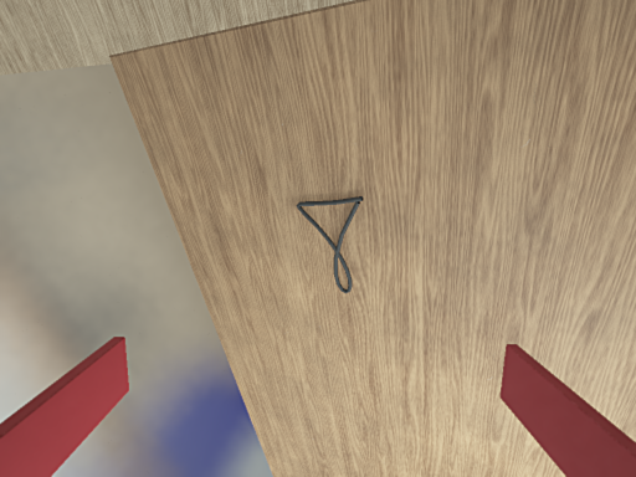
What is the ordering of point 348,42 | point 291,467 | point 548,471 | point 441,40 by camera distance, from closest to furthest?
point 441,40 < point 348,42 < point 548,471 < point 291,467

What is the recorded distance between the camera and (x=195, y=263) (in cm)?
43.4

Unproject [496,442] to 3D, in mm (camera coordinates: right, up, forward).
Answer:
(199, -228, 375)

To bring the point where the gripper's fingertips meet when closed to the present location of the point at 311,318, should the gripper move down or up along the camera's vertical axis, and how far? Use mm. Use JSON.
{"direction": "down", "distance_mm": 60}

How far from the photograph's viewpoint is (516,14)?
0.192 m

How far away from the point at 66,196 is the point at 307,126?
1.641 ft

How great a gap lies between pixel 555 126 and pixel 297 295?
28.0cm

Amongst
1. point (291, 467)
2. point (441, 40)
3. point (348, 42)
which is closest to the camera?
point (441, 40)

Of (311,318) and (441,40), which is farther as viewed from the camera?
(311,318)

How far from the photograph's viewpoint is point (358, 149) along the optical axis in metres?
0.270

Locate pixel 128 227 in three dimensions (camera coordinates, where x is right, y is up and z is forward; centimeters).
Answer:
(-37.6, 2.1, 66.7)

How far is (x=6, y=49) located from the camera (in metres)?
1.406

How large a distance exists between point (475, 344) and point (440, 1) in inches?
11.04

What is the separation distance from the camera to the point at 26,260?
518 mm

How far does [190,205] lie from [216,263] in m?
0.079

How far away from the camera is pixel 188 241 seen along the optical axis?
16.43 inches

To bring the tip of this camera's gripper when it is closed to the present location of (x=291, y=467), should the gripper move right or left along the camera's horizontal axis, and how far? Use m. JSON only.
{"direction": "left", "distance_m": 0.049}

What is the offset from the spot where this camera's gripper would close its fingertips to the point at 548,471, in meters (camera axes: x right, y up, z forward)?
(0.250, -0.218, 0.275)

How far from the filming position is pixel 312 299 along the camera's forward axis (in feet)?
1.245

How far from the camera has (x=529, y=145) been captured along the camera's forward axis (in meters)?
0.221

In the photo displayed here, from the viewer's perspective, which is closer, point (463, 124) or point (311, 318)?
point (463, 124)

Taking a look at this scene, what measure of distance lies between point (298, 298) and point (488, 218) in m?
0.219

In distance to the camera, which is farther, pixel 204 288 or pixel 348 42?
pixel 204 288

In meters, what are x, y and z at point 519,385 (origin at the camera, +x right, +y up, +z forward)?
(0.049, -0.036, 0.082)

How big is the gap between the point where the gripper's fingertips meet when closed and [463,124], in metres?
0.207

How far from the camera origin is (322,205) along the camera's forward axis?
307 millimetres

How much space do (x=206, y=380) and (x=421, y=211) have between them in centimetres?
84.6
